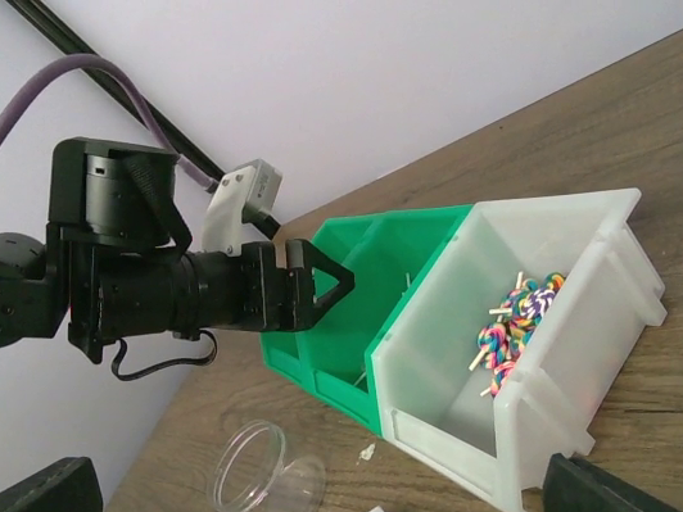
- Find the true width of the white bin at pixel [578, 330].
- 0.132 meters.
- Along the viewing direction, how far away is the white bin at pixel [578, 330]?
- 0.260 meters.
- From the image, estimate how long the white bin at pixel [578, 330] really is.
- 0.189 meters.
